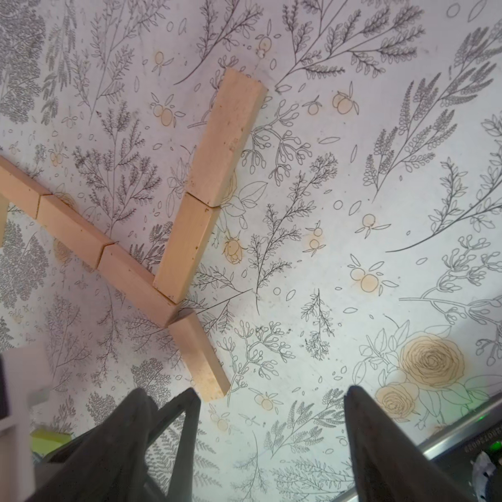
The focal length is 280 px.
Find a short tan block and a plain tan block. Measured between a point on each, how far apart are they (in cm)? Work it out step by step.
Short tan block: at (198, 356), depth ≈ 25.8 cm
Plain tan block: at (240, 95), depth ≈ 19.8 cm
Gap in the image plane ≈ 19.7 cm
Depth gap = 25.8 - 19.8 = 6.0 cm
Straight-line distance = √(gap in the image plane² + depth gap²) = √(19.7² + 6.0²) = 20.6 cm
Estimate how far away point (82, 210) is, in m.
0.295
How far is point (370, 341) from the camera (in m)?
0.213
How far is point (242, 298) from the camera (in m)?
0.246
